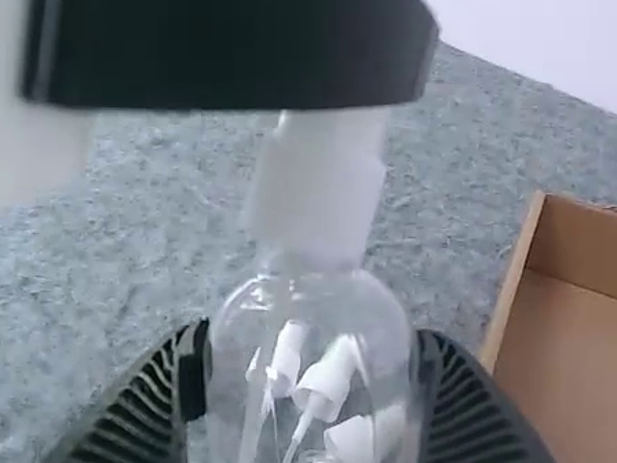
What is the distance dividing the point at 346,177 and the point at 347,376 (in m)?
0.038

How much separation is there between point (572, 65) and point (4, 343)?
48.1 cm

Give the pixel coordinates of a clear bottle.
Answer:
[310, 298]

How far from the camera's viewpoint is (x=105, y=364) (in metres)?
0.277

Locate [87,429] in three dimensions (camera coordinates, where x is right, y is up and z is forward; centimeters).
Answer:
(-3.3, -2.9, 9.5)

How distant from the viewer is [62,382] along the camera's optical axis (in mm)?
271

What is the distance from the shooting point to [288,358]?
0.118 m

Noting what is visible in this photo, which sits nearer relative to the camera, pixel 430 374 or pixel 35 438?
pixel 430 374

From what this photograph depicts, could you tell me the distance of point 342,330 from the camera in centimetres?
11.9

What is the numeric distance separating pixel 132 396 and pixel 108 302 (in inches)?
8.10

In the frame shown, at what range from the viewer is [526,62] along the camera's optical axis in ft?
1.823

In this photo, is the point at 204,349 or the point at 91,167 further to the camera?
the point at 91,167

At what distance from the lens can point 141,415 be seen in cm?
10.0

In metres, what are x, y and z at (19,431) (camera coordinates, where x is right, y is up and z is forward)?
(-0.115, -0.080, 0.256)

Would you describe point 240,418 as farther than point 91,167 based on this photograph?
No

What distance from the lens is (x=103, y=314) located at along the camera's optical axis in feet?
0.963

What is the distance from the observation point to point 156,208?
0.339 meters
